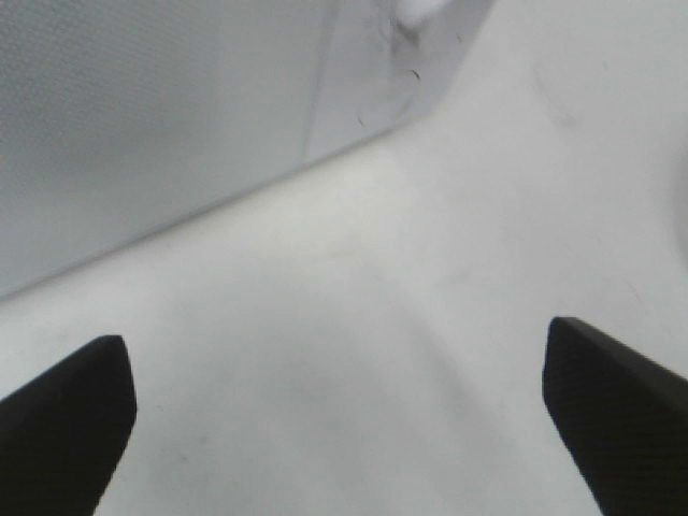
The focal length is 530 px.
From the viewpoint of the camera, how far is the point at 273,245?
0.941 ft

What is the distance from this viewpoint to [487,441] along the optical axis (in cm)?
25.3

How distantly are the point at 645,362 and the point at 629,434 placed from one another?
0.013 metres

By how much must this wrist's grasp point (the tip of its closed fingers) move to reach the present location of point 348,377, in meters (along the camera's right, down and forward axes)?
(0.003, 0.038, 0.138)

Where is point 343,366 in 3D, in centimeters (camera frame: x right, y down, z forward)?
(0.1, 6.5, 26.2)

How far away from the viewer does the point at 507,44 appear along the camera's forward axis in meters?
0.394

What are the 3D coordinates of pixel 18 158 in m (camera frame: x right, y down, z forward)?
(-0.105, -0.025, 0.173)

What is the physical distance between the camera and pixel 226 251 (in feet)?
0.923

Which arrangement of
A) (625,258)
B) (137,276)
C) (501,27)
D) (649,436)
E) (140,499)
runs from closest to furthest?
(649,436)
(140,499)
(137,276)
(625,258)
(501,27)

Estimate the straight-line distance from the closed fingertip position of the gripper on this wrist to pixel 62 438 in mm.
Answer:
56

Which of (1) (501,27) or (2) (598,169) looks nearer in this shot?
(2) (598,169)

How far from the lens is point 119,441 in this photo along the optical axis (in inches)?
4.47

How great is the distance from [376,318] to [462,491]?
8.8 cm

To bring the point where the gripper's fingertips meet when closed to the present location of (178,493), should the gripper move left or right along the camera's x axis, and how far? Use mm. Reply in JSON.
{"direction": "left", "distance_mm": 67}

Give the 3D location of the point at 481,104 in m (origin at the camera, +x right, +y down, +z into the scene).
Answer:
(0.094, -0.088, 0.360)

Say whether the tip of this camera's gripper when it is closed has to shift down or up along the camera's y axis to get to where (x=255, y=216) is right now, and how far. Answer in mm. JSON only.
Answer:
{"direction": "up", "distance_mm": 42}

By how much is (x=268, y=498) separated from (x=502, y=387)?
124 millimetres

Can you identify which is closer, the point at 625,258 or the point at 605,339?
the point at 605,339

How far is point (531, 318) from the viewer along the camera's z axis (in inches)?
11.40

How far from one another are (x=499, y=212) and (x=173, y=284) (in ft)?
0.626

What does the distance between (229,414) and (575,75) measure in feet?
1.082

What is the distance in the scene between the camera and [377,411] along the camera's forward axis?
0.832ft

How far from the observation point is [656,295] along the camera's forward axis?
308 mm

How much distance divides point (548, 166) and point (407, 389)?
6.98 inches

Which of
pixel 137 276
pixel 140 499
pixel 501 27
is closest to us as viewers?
pixel 140 499

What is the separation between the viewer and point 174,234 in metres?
0.280

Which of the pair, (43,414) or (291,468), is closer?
(43,414)
